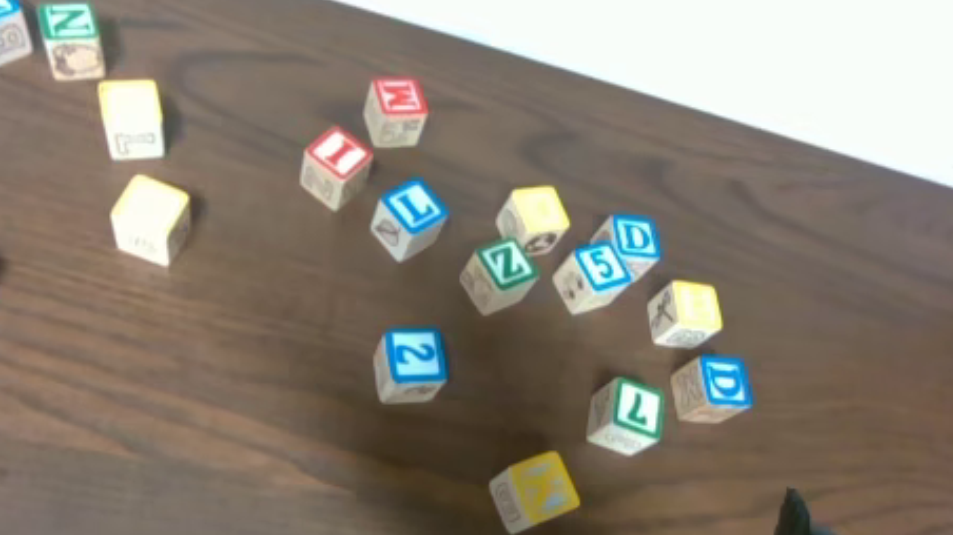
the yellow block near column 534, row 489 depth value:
341 millimeters
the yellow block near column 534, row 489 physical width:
42 millimeters
